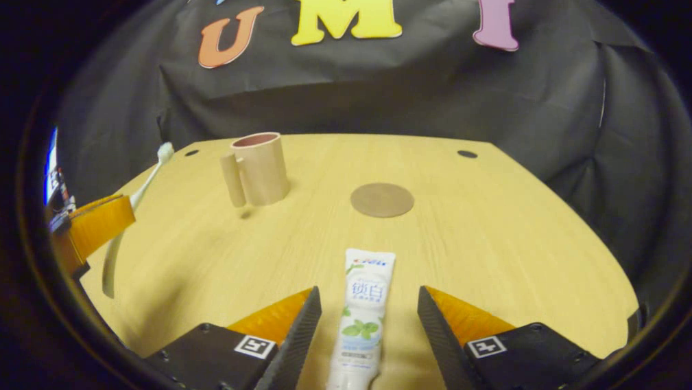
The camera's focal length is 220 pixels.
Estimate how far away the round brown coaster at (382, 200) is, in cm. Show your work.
Physical span ≈ 9.1 cm
Edges: (350, 200), (414, 200)
Apparent span = 414 - 350 = 64 px
Depth = focal length * physical span / apparent span = 220 * 9.1 / 64 = 31.3 cm
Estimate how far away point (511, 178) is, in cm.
38.9
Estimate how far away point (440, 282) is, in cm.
18.3
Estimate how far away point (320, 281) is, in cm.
18.4
